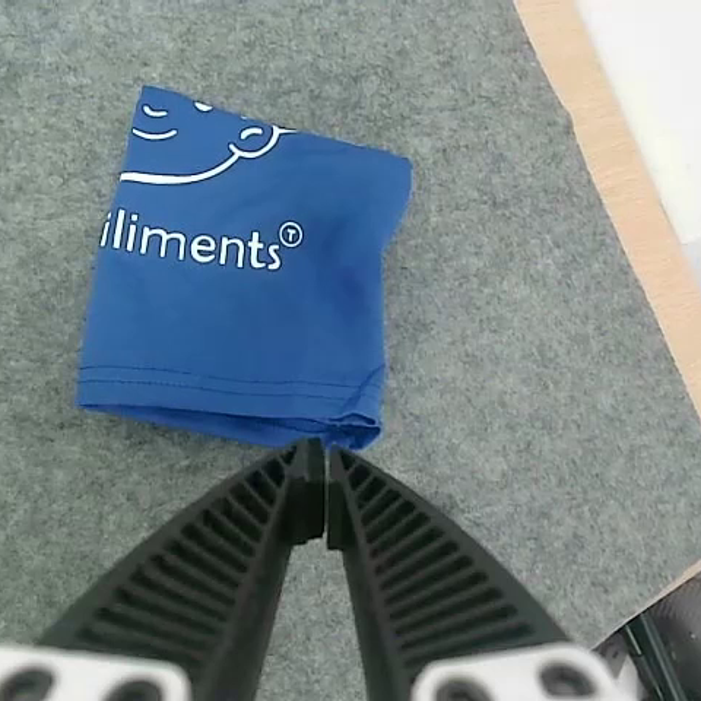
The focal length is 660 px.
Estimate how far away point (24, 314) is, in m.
0.30
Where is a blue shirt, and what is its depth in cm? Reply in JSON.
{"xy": [240, 292], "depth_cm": 30.2}
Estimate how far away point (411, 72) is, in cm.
39.9
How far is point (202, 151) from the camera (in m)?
0.32
